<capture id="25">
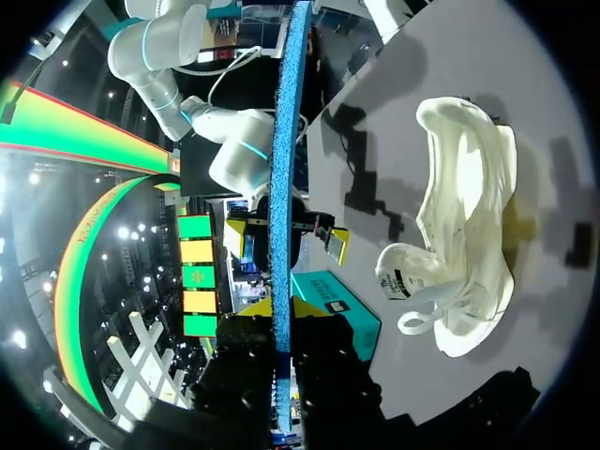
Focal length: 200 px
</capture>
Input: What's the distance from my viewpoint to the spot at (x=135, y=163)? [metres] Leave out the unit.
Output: 4.01
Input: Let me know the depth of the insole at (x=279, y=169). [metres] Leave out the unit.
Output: 0.07
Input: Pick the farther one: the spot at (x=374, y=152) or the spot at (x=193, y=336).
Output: spot at (x=193, y=336)
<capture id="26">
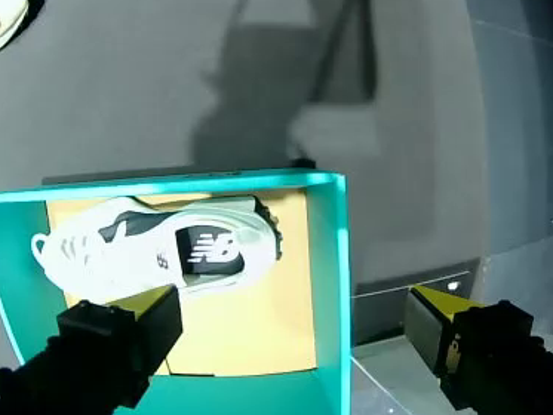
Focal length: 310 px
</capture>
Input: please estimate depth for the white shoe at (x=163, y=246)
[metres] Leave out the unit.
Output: 0.27
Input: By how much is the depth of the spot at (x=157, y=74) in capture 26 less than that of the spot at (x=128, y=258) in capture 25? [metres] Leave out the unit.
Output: 3.84
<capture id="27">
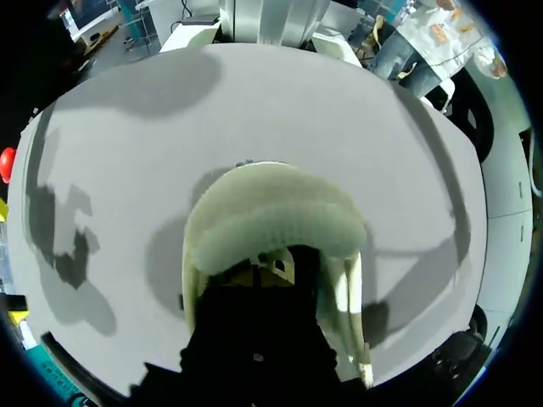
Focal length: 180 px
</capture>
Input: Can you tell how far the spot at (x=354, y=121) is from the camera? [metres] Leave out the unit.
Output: 0.18
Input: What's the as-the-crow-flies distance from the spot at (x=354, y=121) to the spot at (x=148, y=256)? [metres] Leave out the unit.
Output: 0.27
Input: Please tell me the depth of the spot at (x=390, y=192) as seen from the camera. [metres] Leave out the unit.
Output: 0.17
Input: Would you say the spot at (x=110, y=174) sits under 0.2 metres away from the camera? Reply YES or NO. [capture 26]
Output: NO.
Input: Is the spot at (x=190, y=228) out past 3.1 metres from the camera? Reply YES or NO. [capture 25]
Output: YES.
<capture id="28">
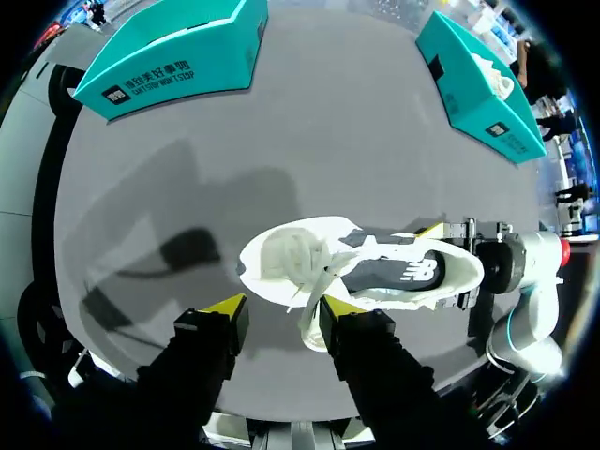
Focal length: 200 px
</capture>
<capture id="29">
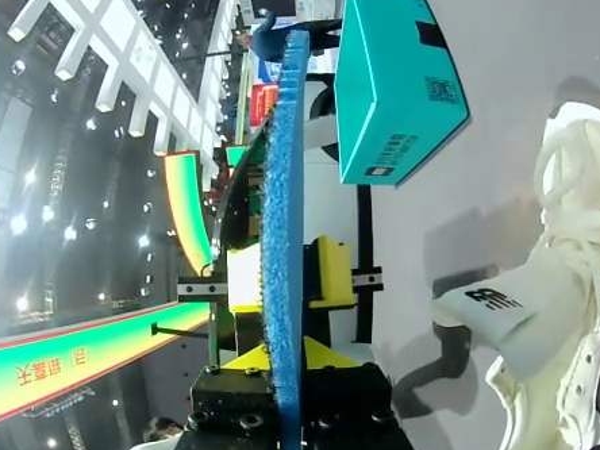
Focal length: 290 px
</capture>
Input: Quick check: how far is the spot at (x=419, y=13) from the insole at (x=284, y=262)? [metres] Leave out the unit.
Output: 0.51
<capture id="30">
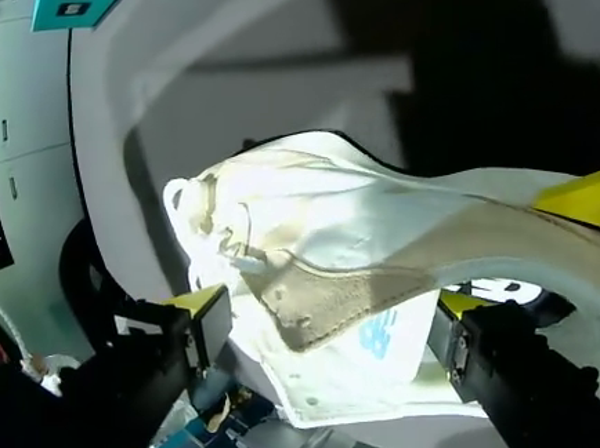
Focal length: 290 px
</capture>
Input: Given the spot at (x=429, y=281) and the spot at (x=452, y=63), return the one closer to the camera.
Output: spot at (x=429, y=281)
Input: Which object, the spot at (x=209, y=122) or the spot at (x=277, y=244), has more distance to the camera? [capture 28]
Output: spot at (x=209, y=122)
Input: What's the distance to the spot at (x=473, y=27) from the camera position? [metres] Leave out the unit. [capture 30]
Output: 0.10
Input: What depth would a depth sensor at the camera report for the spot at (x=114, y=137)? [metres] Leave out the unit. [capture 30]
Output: 0.39
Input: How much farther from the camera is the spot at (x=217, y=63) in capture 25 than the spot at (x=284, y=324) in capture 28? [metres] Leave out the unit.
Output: 1.65
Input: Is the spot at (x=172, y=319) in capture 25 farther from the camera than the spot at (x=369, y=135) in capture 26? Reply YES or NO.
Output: YES.
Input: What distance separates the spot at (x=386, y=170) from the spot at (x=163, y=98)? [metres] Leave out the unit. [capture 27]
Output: 0.28
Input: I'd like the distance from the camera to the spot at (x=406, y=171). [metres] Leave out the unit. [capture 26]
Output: 0.39
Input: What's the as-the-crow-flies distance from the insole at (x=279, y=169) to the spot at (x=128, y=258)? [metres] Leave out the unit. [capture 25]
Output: 6.32
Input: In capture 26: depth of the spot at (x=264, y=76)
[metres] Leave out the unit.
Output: 0.36
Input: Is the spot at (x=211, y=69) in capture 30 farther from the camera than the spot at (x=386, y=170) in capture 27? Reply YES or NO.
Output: YES.
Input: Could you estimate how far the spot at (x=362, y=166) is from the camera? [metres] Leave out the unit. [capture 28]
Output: 0.27
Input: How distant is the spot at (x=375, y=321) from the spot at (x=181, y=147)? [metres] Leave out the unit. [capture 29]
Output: 7.37
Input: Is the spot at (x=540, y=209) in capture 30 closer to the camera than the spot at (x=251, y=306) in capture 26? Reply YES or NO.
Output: YES.
